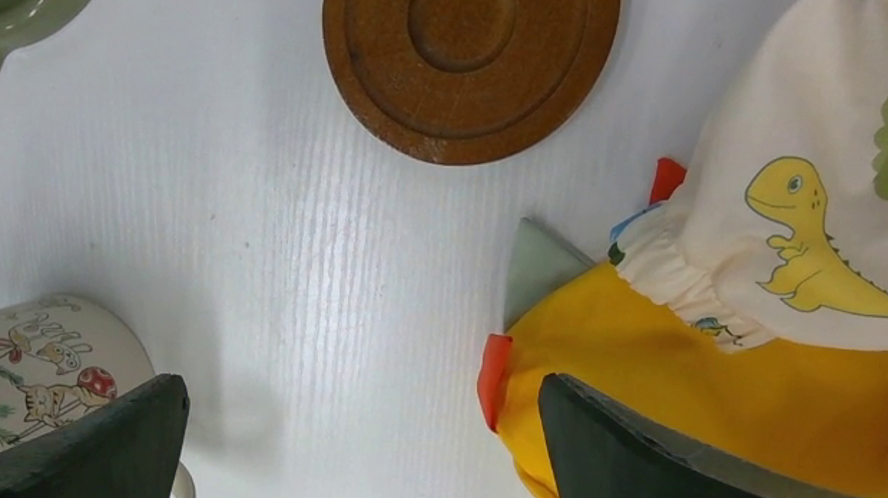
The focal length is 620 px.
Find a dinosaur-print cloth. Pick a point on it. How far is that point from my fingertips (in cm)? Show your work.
Where the fingertips would meet: pixel (361, 385), depth ~ 15.0 cm
Dinosaur-print cloth: pixel (807, 245), depth ~ 16.2 cm
Ahead = object depth - fingertip depth = 16.2 - 15.0 = 1.2 cm
Right of the fingertips ~ 11.8 cm
Down from the fingertips ~ -3.5 cm
Total distance = sqrt(ahead**2 + right**2 + down**2) = sqrt(1.2**2 + 11.8**2 + (-3.5)**2) = 12.4 cm
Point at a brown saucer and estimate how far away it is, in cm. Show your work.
Position in the image: (466, 49)
Edges: (331, 67), (602, 67)
Span in pixels = 602 - 331 = 271 px
Actual span ~ 10.1 cm
Distance = focal length * actual span / span in pixels = 620 * 10.1 / 271 = 23.1 cm
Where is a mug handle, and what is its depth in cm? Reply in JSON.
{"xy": [186, 495], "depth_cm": 28.5}
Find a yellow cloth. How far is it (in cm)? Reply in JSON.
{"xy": [854, 420], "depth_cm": 21.9}
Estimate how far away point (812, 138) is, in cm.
16.3
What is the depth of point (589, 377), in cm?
22.2
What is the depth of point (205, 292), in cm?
29.8
